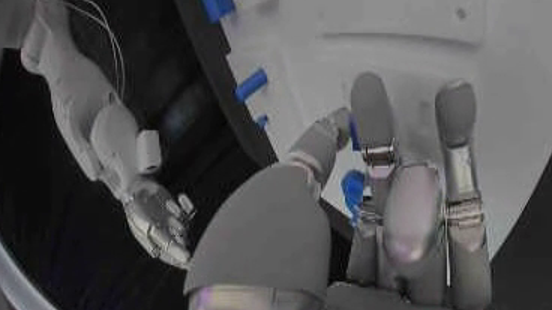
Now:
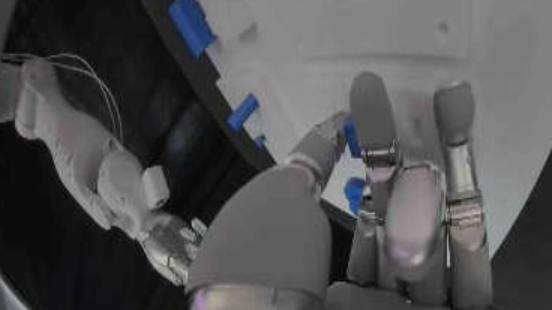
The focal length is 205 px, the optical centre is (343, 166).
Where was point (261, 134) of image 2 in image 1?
[264, 113]
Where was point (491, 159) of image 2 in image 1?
[493, 157]
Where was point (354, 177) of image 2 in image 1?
[354, 169]
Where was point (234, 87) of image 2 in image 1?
[244, 61]
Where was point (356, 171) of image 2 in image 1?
[356, 164]
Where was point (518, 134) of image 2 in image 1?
[521, 132]
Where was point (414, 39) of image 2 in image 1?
[432, 22]
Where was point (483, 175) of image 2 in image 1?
[482, 177]
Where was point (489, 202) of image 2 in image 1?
[489, 204]
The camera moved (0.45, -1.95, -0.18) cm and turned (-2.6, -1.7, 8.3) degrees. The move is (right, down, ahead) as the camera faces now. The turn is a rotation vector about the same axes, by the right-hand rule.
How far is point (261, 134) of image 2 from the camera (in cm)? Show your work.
Match in image 1: (264, 113)
Lens distortion: too large to triangulate
Estimated depth: about 28.9 cm
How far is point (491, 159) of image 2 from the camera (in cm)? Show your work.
Match in image 1: (493, 157)
Lens distortion: too large to triangulate
Estimated depth: about 10.7 cm
